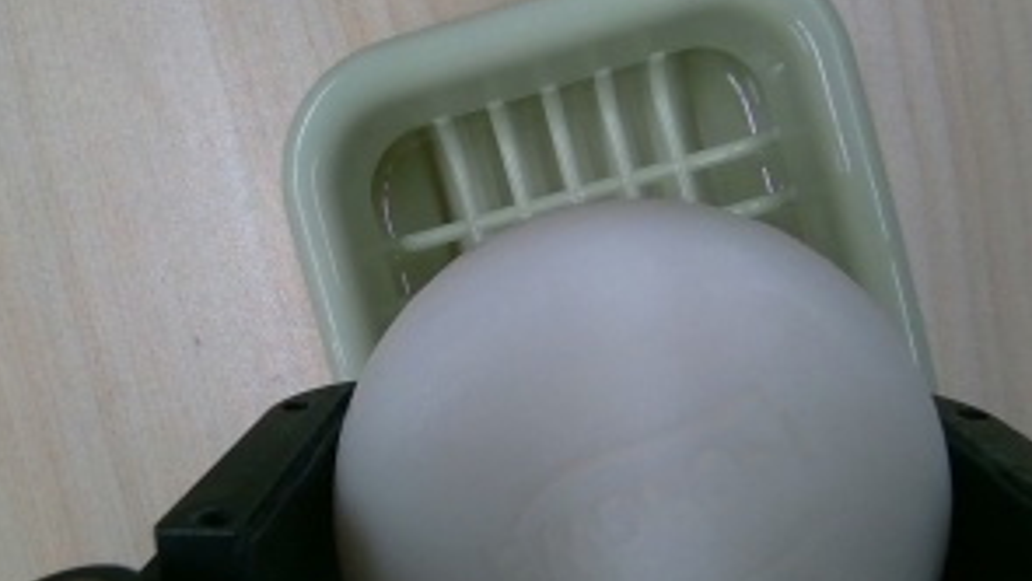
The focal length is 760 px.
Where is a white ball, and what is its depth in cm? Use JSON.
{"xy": [641, 481], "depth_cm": 6.6}
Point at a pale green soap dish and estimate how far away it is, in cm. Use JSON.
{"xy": [652, 85], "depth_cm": 11.5}
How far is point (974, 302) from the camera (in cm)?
14.3
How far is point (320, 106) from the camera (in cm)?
10.6
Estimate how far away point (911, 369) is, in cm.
7.4
